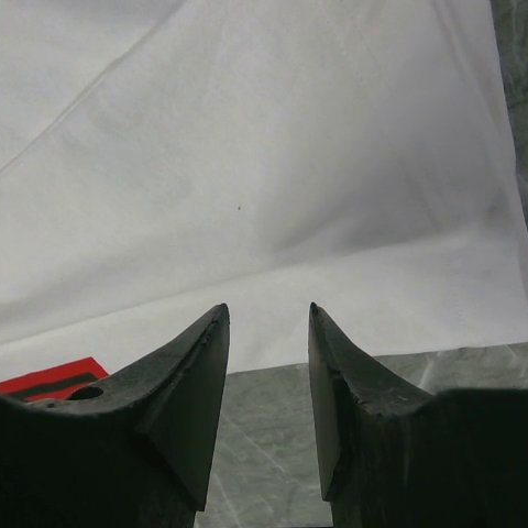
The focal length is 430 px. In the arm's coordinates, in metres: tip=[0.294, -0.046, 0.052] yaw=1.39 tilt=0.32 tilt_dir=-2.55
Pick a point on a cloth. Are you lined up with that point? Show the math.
Cloth: at (145, 164)
Spot straight below the gripper: (293, 247)
Error right in the picture ≈ -0.061 m
Error up in the picture ≈ 0.033 m
Picture right, in the arm's axes = (cos(yaw), sin(yaw)) = (cos(1.39), sin(1.39)) = (0.180, 0.984)
Picture up, in the arm's axes = (-sin(yaw), cos(yaw)) = (-0.984, 0.180)
Move = error right · picture right + error up · picture up = -0.061 · (0.180, 0.984) + 0.033 · (-0.984, 0.180) = (-0.043, -0.054) m
Target = tip + move = (0.294, -0.046) + (-0.043, -0.054) = (0.251, -0.100) m
Distance to move = √((-0.043)² + (-0.054)²) = 0.069 m
Lined up (within 0.02 m)? 0.069 ≥ 0.02, so no
